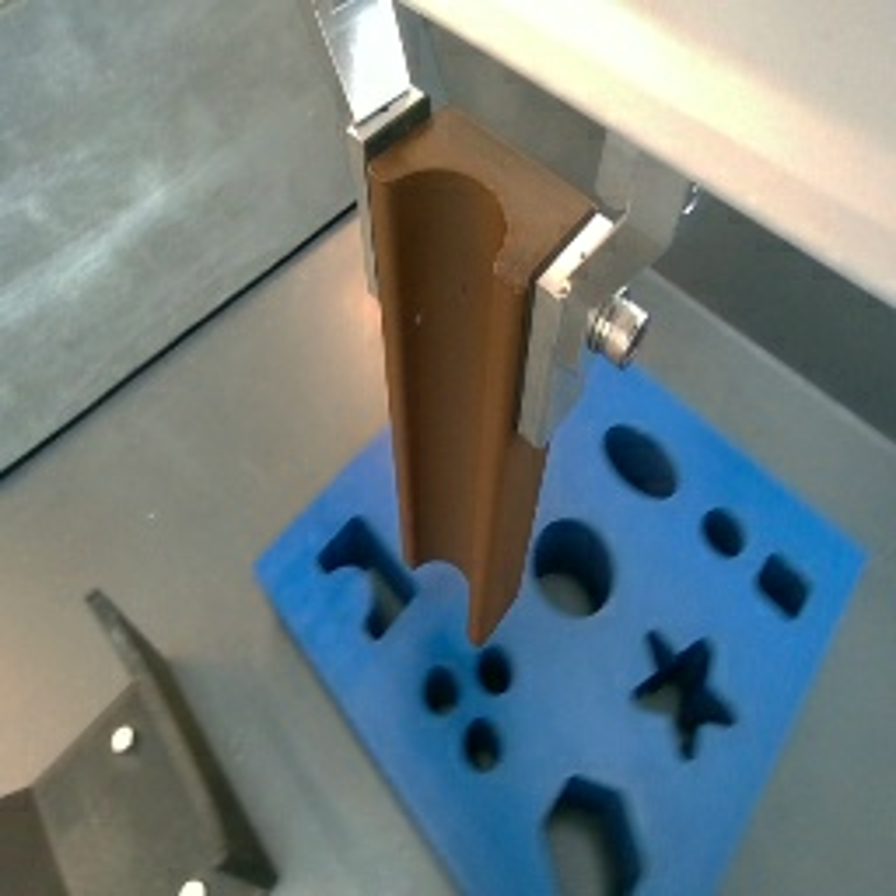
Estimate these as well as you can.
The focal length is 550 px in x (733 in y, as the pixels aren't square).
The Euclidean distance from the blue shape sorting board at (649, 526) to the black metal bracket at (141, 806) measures 28.0 centimeters.
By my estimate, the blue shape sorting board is 28.3 centimeters from the camera.
